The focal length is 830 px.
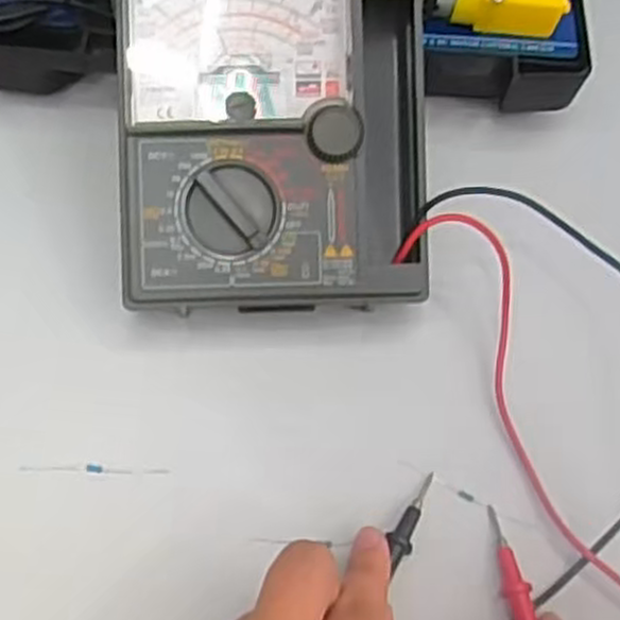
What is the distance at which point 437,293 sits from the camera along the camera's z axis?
1.191ft

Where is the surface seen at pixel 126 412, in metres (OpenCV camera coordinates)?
(-0.075, 0.042, 0.336)

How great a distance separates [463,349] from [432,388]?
22 millimetres

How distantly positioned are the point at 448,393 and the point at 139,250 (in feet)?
0.457

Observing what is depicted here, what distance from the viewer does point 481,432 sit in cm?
34.0

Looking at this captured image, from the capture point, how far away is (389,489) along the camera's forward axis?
327mm

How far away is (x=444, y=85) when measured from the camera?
0.374 metres

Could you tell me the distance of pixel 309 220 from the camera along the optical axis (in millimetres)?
329

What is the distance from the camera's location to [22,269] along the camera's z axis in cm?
35.9

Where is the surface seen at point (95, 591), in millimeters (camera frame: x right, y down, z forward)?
(-81, 107, 310)

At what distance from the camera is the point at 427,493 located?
1.081ft

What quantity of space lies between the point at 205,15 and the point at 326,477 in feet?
0.621

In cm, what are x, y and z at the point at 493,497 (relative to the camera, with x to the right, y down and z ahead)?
(7.2, 7.4, 32.9)

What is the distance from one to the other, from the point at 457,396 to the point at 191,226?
129 millimetres

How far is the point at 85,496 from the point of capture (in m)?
0.323

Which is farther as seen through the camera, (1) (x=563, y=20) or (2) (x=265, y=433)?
(1) (x=563, y=20)

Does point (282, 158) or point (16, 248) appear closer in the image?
point (282, 158)

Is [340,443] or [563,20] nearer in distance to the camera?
[340,443]

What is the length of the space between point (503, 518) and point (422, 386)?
6.1 centimetres

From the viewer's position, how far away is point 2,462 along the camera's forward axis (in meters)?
0.326

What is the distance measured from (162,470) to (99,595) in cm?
5.2
